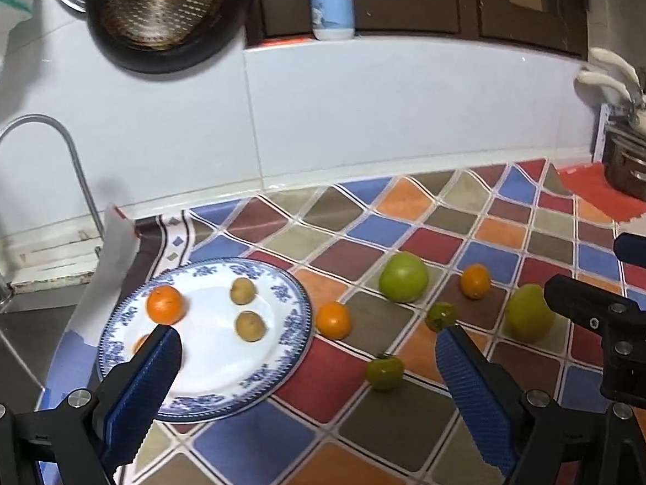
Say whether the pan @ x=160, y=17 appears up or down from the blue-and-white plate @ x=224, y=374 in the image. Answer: up
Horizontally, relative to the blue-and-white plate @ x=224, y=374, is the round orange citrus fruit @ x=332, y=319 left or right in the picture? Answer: right
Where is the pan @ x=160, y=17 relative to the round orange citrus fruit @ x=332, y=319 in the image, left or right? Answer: left
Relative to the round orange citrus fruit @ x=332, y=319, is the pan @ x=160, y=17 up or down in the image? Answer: up
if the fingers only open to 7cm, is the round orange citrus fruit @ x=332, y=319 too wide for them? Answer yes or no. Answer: no
